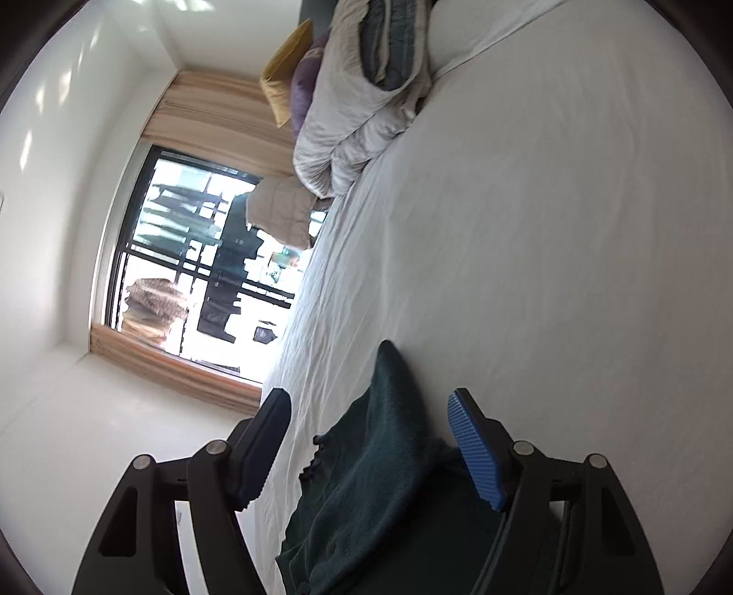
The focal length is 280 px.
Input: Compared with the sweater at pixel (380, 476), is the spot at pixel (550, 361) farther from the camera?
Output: no
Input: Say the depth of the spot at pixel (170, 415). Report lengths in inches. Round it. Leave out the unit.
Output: 77
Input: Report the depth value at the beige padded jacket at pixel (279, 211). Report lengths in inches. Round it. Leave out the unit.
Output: 85
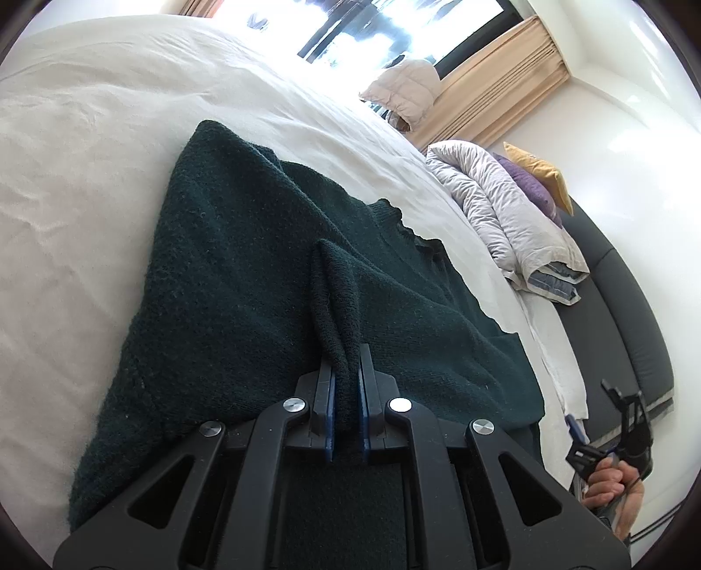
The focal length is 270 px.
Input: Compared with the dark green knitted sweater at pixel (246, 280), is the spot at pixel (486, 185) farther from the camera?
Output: yes
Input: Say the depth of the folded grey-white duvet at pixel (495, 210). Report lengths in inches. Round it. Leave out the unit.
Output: 42
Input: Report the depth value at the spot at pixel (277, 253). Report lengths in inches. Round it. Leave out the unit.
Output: 6
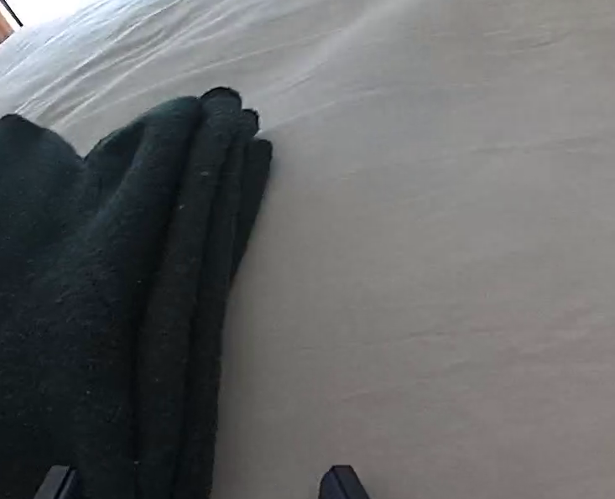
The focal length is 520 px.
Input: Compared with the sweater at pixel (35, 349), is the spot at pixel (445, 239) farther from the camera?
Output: yes
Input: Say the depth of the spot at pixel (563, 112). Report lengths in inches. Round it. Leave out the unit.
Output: 7
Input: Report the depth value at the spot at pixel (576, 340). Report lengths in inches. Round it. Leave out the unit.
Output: 5
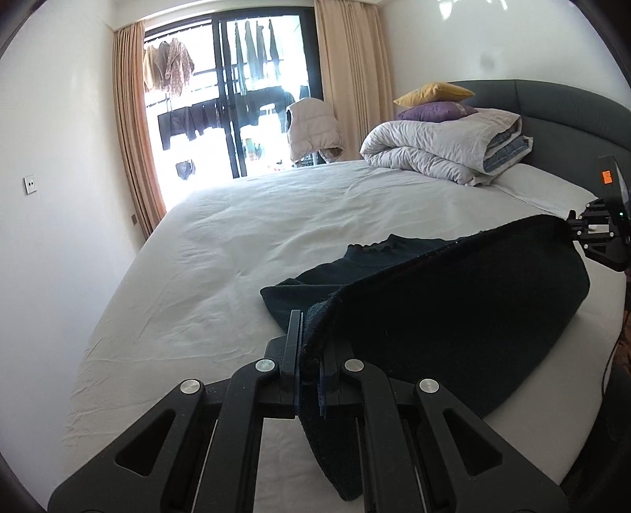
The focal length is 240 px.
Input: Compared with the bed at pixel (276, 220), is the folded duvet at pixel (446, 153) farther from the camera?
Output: yes
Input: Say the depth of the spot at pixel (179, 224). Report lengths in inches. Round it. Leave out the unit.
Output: 35
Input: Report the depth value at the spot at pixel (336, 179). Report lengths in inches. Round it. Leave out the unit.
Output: 50
